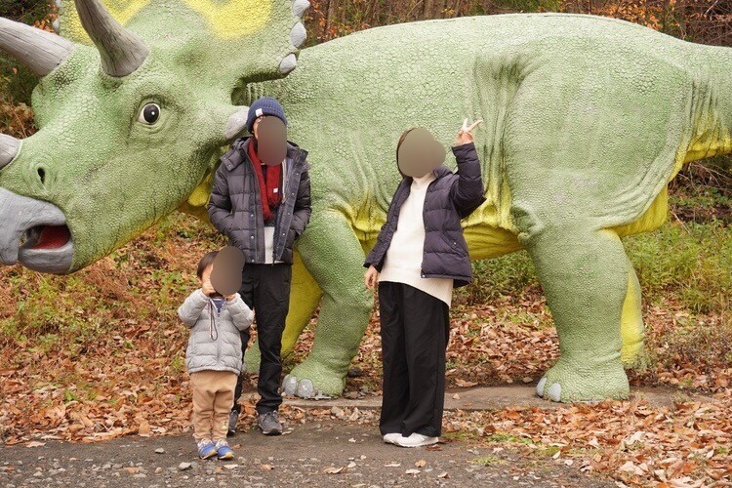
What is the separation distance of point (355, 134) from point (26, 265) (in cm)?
213

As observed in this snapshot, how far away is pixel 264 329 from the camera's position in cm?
597

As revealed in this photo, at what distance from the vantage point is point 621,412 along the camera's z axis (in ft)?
21.0

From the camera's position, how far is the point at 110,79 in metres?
6.05

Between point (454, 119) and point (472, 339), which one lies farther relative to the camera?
point (472, 339)

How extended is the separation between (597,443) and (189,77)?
9.90 feet

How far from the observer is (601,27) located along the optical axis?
6973 mm

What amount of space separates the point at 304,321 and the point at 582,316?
198cm

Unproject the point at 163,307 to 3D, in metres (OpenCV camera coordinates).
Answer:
(-1.86, 0.59, 10.22)

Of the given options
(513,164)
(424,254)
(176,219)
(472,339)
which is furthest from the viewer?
(176,219)

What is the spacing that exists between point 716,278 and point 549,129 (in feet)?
15.3

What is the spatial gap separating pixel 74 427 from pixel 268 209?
1731 mm

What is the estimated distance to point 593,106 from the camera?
6707mm

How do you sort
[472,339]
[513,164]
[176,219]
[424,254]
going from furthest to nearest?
[176,219] > [472,339] > [513,164] > [424,254]

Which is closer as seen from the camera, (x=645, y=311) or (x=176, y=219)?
(x=645, y=311)

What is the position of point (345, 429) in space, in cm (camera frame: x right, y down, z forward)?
(-11, 105, 630)

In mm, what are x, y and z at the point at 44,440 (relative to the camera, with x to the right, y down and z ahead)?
(-1782, 1090, 6164)

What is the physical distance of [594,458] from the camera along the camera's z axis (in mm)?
5457

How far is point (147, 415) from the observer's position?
6.73 m

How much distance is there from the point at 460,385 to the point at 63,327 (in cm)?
378

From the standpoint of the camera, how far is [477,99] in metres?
6.92

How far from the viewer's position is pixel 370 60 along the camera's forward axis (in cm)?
697

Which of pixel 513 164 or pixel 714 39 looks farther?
pixel 714 39
